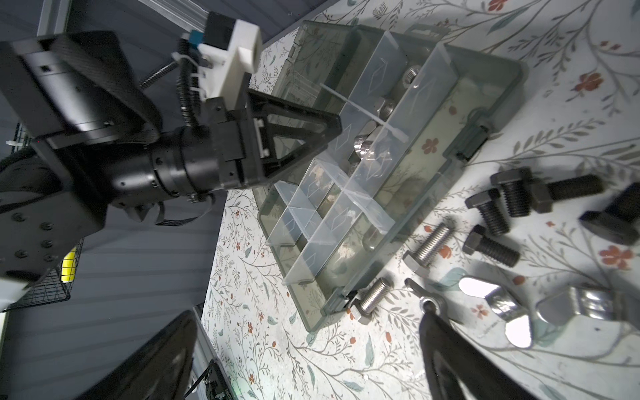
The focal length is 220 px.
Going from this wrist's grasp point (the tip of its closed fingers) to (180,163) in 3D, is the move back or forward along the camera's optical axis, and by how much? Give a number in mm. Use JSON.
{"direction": "forward", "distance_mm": 85}

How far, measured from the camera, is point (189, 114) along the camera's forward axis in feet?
0.58

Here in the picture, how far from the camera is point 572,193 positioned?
15.0 cm

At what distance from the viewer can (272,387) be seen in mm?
363

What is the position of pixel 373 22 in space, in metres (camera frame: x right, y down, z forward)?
(0.093, -0.229, 0.318)

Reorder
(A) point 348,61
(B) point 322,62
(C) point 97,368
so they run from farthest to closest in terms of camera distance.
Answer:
(C) point 97,368, (B) point 322,62, (A) point 348,61

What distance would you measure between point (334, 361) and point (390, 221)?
7.51 inches

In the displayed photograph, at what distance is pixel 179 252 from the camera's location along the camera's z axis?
0.64 metres

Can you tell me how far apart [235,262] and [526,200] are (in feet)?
1.66

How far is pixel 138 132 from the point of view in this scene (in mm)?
173

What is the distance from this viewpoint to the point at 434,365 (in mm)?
87

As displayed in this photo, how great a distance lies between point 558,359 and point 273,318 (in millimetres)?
343

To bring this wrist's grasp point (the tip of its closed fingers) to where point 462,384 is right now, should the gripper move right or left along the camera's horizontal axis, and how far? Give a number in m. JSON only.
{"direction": "right", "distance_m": 0.052}

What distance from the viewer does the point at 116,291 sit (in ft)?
1.84

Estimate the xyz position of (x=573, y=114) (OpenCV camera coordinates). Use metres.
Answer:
(0.194, -0.055, 0.164)

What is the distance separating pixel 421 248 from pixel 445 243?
23mm

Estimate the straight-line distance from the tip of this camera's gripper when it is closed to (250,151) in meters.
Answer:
0.11

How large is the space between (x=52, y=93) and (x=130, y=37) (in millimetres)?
515

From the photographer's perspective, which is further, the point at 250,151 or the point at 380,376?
the point at 380,376

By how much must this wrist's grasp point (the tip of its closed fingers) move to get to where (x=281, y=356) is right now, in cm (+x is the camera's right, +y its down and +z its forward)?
(-4.3, 19.1, 26.4)

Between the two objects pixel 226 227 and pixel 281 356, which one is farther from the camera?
pixel 226 227

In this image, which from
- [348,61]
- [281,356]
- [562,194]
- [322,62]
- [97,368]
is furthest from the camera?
[97,368]

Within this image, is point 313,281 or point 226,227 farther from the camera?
point 226,227

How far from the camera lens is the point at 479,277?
0.19 m

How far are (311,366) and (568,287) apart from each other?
286mm

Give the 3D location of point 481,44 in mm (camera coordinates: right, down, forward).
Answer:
(166, -135, 214)

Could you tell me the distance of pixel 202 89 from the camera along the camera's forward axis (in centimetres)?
17.0
